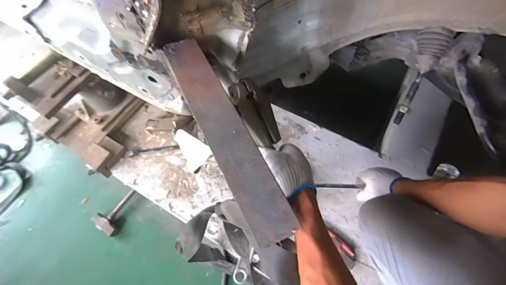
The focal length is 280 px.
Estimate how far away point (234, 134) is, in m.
0.319
